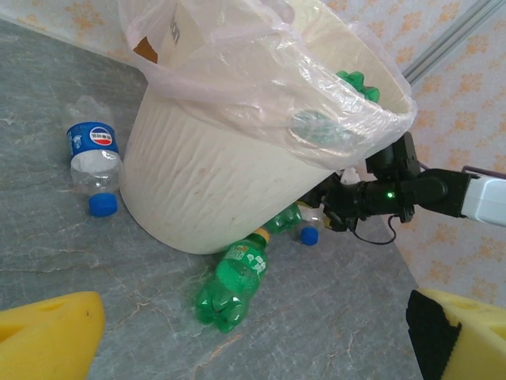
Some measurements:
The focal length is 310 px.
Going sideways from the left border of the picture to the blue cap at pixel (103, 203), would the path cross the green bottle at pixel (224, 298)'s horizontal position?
no
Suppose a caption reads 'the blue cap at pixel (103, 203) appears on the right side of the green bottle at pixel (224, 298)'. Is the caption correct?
no
